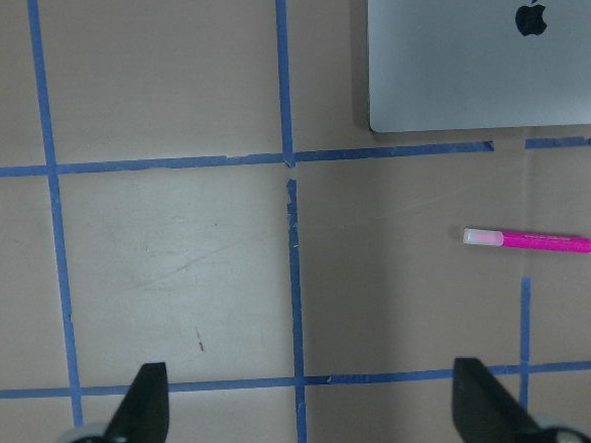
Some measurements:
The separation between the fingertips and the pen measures 0.37 m.
